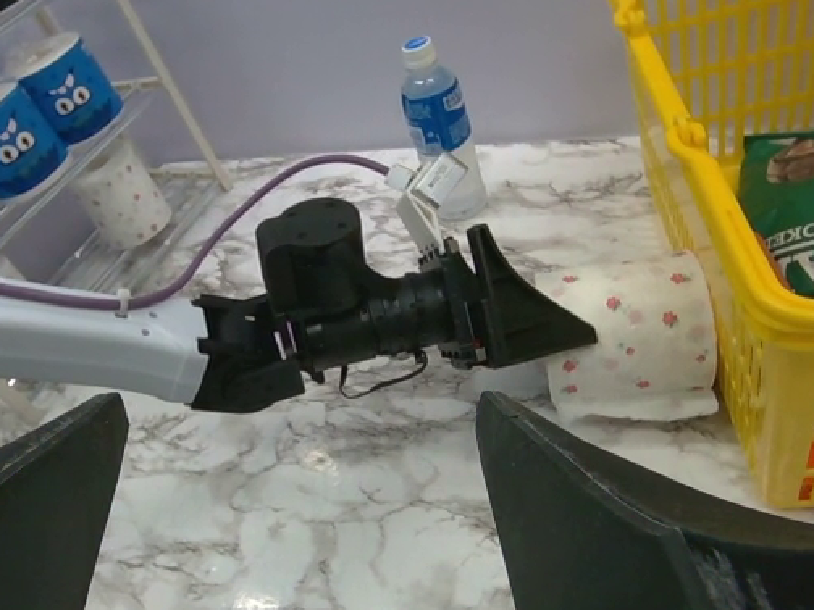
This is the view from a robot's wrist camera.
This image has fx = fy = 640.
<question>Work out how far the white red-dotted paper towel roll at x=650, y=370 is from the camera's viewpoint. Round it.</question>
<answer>46 centimetres</answer>
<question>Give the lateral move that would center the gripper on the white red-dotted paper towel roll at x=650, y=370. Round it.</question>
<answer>25 centimetres right</answer>
